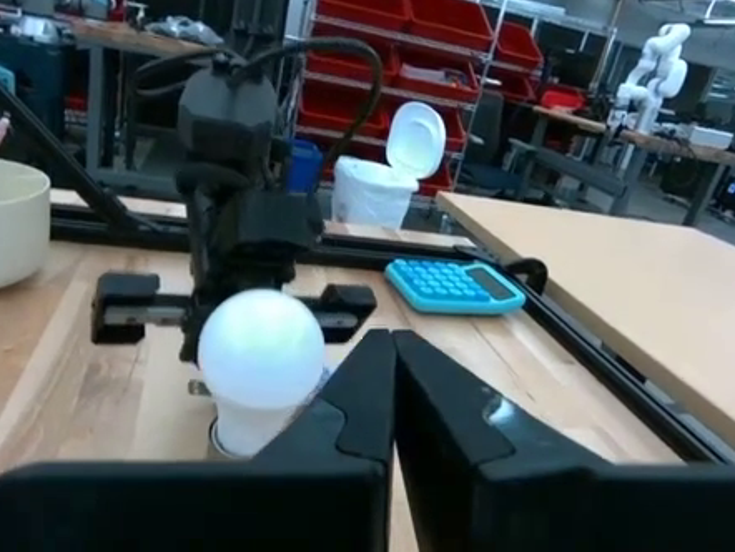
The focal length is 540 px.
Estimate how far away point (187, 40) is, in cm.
258.8
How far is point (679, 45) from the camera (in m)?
2.97
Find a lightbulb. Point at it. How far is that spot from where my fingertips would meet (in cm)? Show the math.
Where the fingertips would meet: pixel (393, 348), depth: about 10.9 cm
Lightbulb: pixel (260, 336), depth: about 24.8 cm
Ahead = object depth - fingertip depth = 24.8 - 10.9 = 13.9 cm
Right of the fingertips: about -4.8 cm
Down from the fingertips: about 1.8 cm
Total distance = sqrt(ahead^2 + right^2 + down^2) = sqrt(13.9^2 + (-4.8)^2 + 1.8^2) = 14.8 cm
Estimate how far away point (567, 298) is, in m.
0.76
